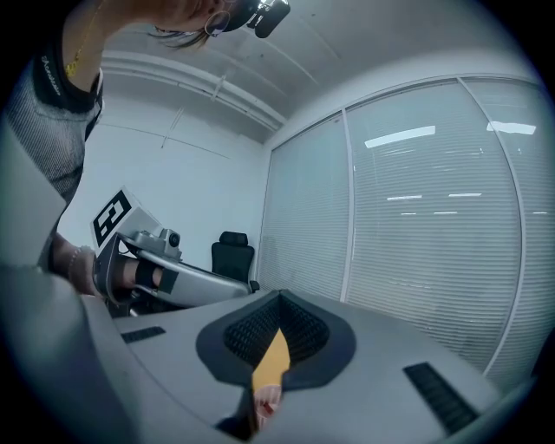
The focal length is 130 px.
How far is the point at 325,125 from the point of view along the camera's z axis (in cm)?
110.3

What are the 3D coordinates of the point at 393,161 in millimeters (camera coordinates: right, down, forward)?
(732, -406, 633)

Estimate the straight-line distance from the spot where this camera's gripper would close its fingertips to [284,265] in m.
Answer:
1.183

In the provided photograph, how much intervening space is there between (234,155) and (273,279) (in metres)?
1.669

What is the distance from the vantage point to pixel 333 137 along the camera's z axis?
3.349ft

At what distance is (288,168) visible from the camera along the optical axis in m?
1.441

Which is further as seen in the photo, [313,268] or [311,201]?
[311,201]

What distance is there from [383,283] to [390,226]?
1.072 feet

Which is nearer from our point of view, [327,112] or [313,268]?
[313,268]

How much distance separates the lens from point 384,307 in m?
0.550

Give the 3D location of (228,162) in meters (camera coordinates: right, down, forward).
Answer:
(-0.676, -0.837, 1.597)

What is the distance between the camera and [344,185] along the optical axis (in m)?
0.897

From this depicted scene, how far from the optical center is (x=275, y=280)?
1.293m

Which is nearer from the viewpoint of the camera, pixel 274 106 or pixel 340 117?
pixel 340 117

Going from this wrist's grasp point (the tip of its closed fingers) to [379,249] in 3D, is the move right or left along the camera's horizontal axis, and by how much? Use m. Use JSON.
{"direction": "right", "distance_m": 0.599}

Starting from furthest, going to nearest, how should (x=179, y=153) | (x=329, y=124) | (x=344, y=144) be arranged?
(x=179, y=153) → (x=329, y=124) → (x=344, y=144)

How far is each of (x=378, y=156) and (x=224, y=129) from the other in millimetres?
1891

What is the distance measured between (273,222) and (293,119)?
1481 mm

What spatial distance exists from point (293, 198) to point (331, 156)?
0.529 metres

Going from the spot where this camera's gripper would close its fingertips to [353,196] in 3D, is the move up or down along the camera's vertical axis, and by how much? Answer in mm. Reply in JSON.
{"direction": "up", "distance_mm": 252}

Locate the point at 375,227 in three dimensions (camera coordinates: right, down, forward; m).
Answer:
(0.588, 0.016, 0.697)

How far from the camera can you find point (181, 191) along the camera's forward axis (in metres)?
1.282

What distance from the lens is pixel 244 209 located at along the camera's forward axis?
1.737 m

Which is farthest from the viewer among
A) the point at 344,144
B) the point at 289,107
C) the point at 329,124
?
the point at 289,107

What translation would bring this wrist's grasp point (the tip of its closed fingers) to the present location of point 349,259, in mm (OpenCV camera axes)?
(468, 173, 671)

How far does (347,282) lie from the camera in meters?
0.759

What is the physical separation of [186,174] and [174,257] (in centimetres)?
164.0
